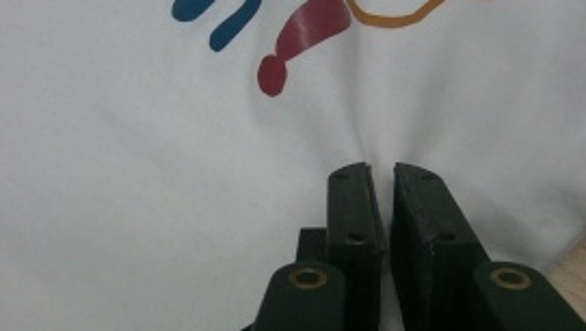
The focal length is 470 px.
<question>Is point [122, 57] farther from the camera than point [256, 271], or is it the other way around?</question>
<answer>Point [122, 57].</answer>
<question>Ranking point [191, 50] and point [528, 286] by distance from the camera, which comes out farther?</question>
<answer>Point [191, 50].</answer>
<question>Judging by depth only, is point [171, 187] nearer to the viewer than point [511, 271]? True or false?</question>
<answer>False.</answer>
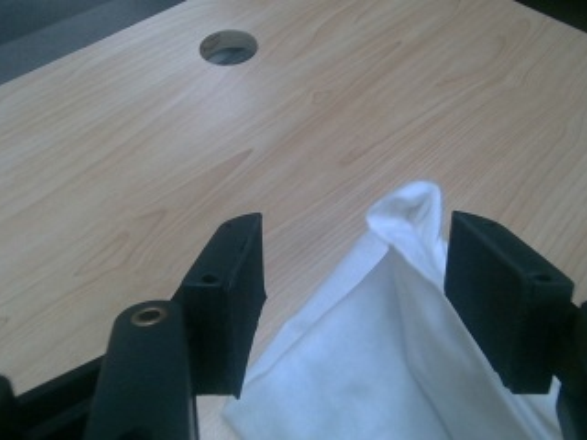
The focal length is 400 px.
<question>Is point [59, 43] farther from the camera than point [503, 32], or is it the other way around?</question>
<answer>Point [59, 43].</answer>
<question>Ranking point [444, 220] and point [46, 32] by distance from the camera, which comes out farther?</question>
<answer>Point [46, 32].</answer>
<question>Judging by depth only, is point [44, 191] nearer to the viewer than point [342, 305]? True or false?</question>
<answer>False.</answer>
